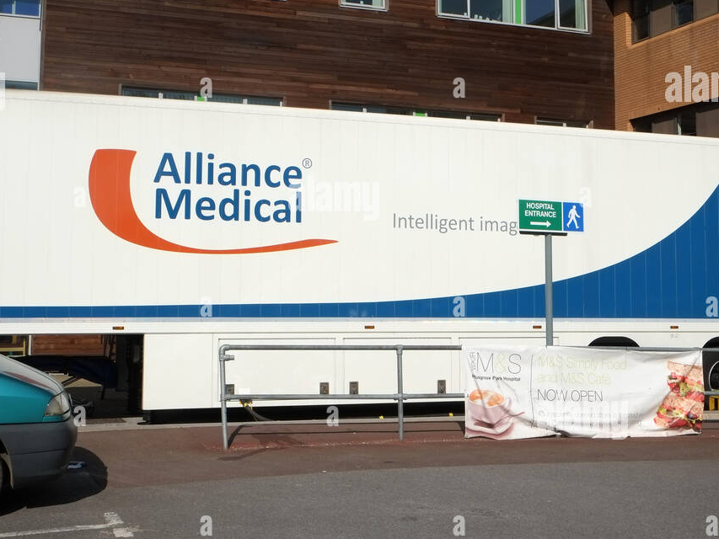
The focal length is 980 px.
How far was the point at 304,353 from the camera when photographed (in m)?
12.7

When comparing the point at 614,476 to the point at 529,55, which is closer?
the point at 614,476

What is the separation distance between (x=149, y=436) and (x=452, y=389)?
417 cm

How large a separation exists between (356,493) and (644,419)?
16.8 ft

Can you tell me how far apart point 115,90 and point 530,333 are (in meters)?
12.3

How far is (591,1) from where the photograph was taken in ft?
88.6

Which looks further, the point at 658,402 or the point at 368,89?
the point at 368,89

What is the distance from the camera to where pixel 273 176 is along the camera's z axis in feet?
42.0

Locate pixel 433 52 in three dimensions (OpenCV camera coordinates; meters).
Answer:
(1.88, -5.52, 24.70)

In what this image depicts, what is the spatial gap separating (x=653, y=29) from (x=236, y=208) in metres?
17.6

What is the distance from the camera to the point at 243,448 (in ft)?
36.6

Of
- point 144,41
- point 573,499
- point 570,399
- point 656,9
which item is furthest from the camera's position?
point 656,9

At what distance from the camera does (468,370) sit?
11670 millimetres

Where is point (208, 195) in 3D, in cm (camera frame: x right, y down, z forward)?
(-195, -95, 1255)

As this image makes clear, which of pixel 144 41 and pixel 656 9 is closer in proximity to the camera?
pixel 144 41

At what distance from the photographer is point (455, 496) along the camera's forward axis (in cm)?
844

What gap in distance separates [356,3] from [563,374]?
14.8m

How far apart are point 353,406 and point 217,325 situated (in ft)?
9.81

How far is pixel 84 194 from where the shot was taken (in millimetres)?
12023

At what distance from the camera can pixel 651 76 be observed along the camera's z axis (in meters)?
26.2

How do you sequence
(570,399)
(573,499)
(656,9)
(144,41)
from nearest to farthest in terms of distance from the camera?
(573,499) < (570,399) < (144,41) < (656,9)

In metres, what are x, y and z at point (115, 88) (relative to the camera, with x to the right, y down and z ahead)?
(-5.50, -4.10, 21.79)

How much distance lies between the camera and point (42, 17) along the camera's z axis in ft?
69.9
